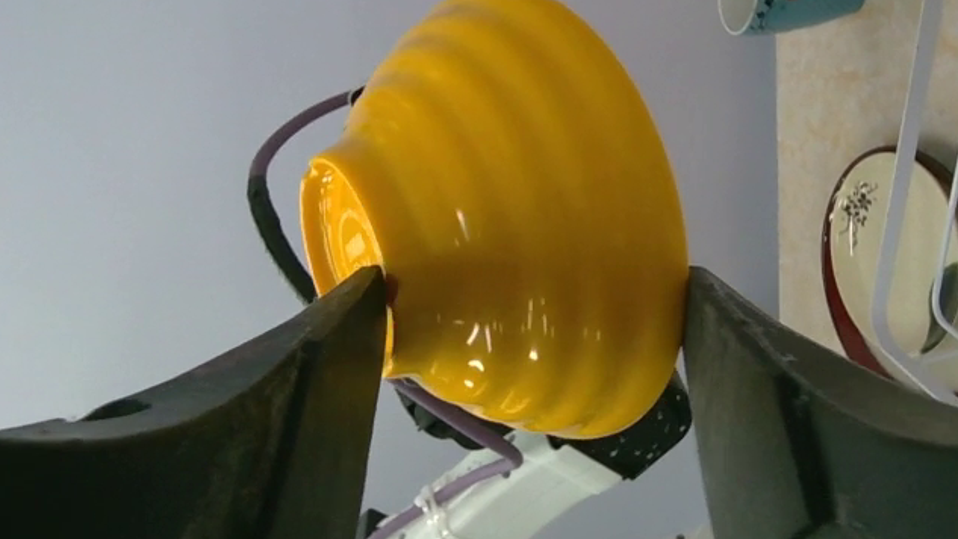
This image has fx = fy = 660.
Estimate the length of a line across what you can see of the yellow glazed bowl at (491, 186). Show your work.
Actual size ≈ 10.2 cm
Edge pixels: (382, 64), (649, 407)
Apparent size = √((649 - 382)² + (407 - 64)²) = 435 px
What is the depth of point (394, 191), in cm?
13.6
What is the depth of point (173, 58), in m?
0.68
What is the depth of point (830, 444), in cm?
7.0
